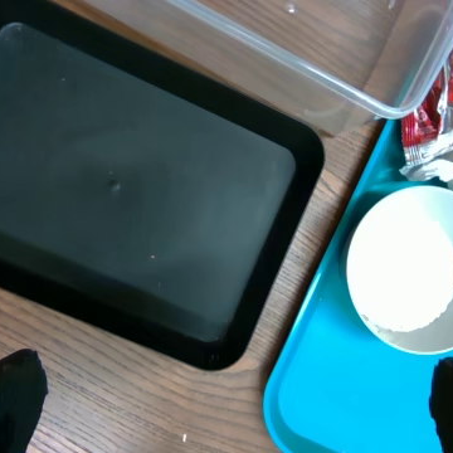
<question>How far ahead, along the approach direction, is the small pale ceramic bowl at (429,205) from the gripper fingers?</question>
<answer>Only counting the approach direction, the small pale ceramic bowl is forward of the fingertip plane by 223 mm.</answer>
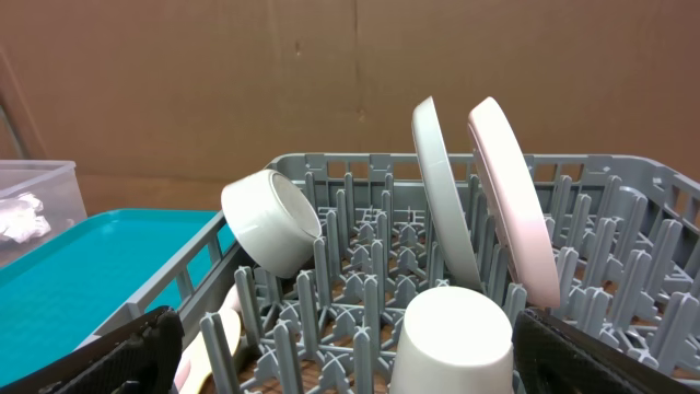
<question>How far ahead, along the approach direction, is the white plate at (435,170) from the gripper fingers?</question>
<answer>Only counting the approach direction, the white plate at (435,170) is forward of the fingertip plane by 173 mm.</answer>
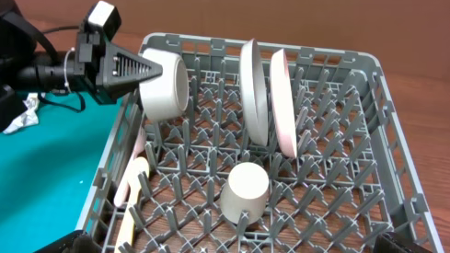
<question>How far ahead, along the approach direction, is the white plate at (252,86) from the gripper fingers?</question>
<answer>Only counting the approach direction, the white plate at (252,86) is forward of the fingertip plane by 348 mm.</answer>
